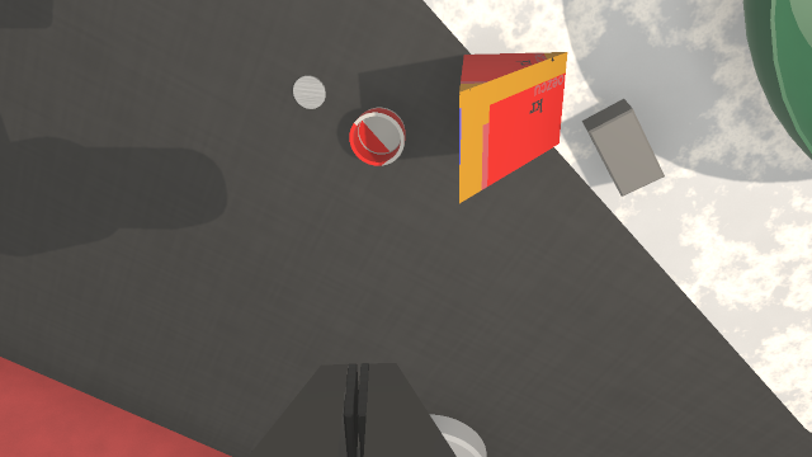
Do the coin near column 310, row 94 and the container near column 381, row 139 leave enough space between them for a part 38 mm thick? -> No.
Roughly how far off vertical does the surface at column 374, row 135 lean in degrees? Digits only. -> 90
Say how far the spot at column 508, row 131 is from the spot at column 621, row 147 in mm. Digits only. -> 71
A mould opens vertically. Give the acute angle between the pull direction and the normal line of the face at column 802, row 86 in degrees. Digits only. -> 49
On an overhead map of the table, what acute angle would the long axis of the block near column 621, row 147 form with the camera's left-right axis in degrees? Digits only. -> 57
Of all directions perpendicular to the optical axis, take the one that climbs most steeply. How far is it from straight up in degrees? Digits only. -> 60
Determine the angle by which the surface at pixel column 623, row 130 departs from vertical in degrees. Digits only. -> 90
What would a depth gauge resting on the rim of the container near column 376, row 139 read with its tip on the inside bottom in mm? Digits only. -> 13
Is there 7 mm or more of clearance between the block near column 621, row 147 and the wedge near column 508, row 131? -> Yes.
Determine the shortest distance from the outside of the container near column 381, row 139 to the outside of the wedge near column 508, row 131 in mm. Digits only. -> 34
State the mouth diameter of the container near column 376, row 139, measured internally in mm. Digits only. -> 28
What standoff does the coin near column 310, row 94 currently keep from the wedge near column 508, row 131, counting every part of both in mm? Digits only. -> 82
